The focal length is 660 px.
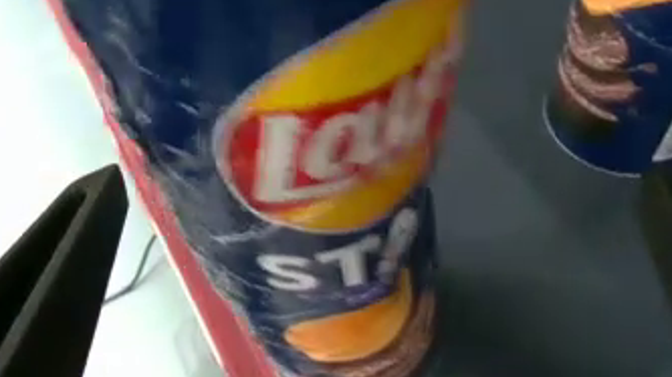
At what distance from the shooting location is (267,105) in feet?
0.290

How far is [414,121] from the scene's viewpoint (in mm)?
105

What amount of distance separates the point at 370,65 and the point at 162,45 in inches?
1.05

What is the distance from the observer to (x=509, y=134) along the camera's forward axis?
0.303 metres

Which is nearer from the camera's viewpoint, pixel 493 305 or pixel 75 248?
pixel 75 248

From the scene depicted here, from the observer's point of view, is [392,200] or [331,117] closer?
[331,117]

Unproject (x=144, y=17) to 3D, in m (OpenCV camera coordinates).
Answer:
(-0.022, -0.020, 0.077)

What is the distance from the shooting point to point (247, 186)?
0.105 metres

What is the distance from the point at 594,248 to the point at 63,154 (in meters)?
1.373

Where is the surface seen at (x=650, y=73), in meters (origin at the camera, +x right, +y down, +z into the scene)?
(0.109, -0.040, 0.230)

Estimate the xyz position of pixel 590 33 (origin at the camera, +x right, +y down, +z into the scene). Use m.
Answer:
(0.093, -0.057, 0.244)

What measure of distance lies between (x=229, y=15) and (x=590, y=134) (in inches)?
8.98

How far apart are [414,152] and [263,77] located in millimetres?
38

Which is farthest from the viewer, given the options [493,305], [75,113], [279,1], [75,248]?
[75,113]

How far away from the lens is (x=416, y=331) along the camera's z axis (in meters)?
0.193

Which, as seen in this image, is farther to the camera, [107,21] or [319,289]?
[319,289]

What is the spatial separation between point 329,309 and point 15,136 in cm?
151.9

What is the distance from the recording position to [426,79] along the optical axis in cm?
9.9

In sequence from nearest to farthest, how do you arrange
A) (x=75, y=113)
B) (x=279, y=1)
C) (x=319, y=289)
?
(x=279, y=1), (x=319, y=289), (x=75, y=113)

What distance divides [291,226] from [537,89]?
0.235 meters

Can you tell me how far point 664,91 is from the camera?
0.234m

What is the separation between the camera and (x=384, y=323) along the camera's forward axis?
0.165 meters

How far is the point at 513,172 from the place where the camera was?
291mm
